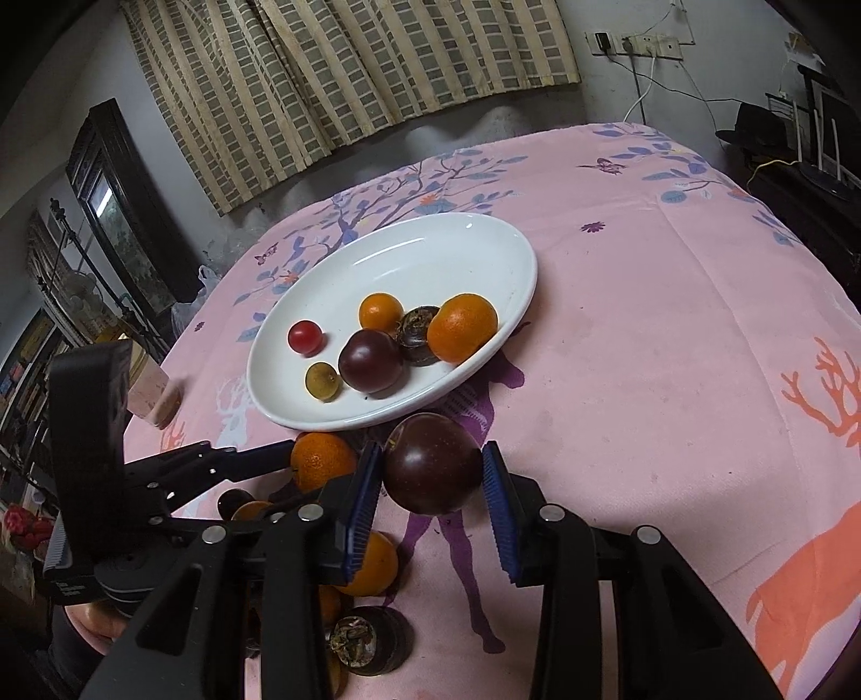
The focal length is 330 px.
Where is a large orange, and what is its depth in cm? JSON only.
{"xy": [464, 324], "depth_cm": 18.0}
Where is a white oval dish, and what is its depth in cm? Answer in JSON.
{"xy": [431, 258], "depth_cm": 31.1}
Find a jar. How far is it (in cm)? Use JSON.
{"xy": [154, 397], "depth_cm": 31.4}
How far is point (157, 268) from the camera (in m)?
1.160
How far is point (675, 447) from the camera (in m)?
0.128
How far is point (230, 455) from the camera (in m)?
0.173
